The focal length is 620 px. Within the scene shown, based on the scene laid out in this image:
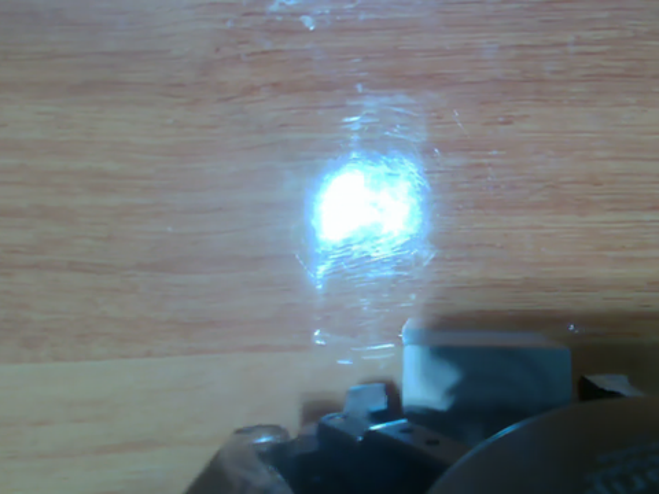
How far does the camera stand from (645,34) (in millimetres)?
224

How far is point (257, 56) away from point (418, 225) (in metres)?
0.09

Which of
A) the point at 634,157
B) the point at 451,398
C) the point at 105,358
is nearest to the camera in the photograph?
the point at 451,398

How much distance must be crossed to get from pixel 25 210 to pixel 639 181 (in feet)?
0.76

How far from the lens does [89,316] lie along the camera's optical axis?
24.6cm

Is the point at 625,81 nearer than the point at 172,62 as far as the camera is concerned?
Yes

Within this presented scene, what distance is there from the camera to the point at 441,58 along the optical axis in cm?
23.3

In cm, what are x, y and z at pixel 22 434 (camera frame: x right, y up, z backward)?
(-11.7, -7.2, -24.7)

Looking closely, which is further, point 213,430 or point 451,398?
point 213,430

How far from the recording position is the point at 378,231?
0.766 feet

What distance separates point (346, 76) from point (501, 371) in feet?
0.41

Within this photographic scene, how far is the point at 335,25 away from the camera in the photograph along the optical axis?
238 mm

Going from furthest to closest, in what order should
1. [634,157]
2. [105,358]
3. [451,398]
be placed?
[105,358], [634,157], [451,398]

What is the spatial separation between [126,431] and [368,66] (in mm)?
166

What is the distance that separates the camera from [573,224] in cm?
22.5

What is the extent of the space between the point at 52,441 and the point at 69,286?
0.06 meters

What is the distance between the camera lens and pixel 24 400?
0.25m

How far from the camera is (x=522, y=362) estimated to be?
0.17 metres

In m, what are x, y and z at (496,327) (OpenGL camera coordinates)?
(0.062, -0.030, -0.227)

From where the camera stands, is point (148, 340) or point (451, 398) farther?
point (148, 340)

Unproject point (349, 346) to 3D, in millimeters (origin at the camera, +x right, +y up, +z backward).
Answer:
(8, -37, -233)

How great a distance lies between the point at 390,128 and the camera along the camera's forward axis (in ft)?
0.77

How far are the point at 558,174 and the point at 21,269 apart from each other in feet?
0.68
